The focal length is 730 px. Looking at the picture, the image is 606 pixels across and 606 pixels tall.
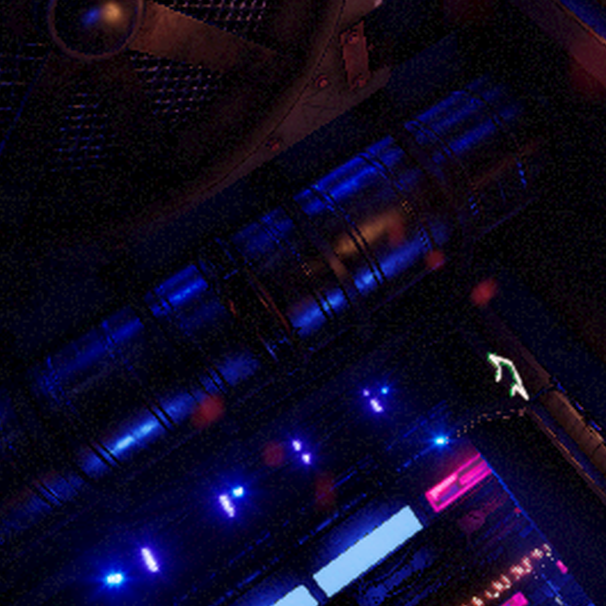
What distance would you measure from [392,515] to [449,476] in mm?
2737

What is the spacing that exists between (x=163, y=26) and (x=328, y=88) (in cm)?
174

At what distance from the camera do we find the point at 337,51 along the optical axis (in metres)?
6.53

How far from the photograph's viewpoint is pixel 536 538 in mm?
40201

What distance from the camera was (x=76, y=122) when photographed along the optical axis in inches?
246

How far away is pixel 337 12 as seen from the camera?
6.26 m

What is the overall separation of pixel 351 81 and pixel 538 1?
5.77 ft

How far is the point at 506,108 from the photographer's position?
8428 mm

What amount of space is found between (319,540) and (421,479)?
4.66 meters

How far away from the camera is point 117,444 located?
7968 mm

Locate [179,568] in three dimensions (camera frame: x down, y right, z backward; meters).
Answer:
(10.31, -4.67, -28.31)

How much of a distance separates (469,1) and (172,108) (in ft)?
13.0

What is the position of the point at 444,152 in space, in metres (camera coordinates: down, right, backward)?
(-1.71, 1.65, -8.34)

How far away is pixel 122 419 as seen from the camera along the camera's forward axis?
790 cm

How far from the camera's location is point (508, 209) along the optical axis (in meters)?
8.78

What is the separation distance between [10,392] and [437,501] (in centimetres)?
2323

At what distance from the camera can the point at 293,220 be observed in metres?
8.15

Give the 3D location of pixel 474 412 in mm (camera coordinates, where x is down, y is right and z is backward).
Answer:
(1572, 2468, -10162)
